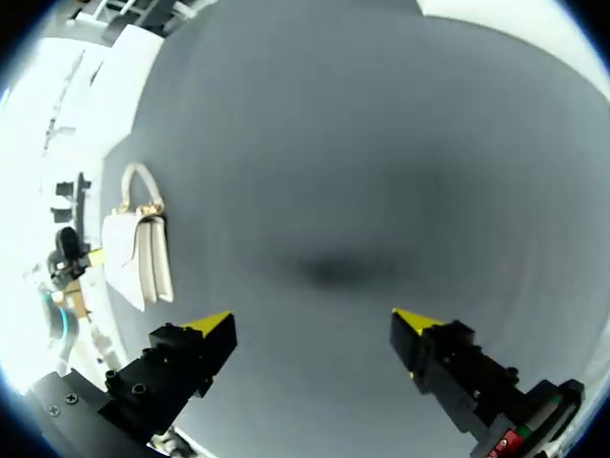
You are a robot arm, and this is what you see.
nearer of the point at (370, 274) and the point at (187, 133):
the point at (370, 274)
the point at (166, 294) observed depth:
0.266 m
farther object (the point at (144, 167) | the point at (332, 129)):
the point at (144, 167)
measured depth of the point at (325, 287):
0.176 m
